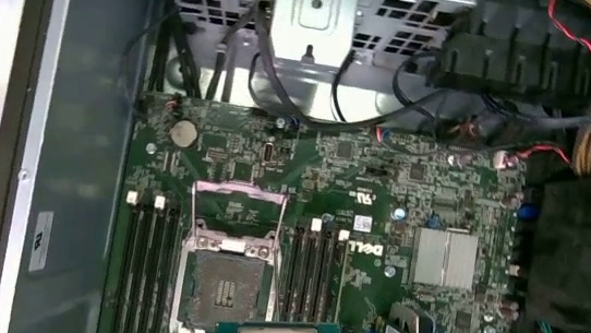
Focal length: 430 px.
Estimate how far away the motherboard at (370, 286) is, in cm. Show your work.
Physical size ≈ 30.7 cm
Edges: (110, 249), (516, 308)
Apparent size = √((516 − 110)² + (308 − 249)²) = 410 px
Depth = focal length × physical size / apparent size = 430 × 30.7 / 410 = 32.2 cm
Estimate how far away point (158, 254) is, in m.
0.326
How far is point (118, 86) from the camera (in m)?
0.291
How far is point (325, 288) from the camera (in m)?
0.324
